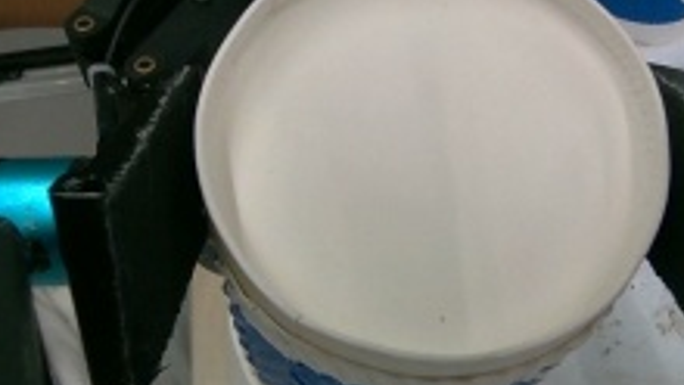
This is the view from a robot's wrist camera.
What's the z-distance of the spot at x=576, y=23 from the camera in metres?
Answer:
The depth is 0.093 m.
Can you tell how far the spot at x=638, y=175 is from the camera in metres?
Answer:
I'd estimate 0.087 m.
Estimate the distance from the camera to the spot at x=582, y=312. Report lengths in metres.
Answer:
0.079 m or so.
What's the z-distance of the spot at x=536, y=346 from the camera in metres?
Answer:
0.078 m or so.
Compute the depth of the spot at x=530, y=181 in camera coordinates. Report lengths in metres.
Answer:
Roughly 0.086 m from the viewpoint.
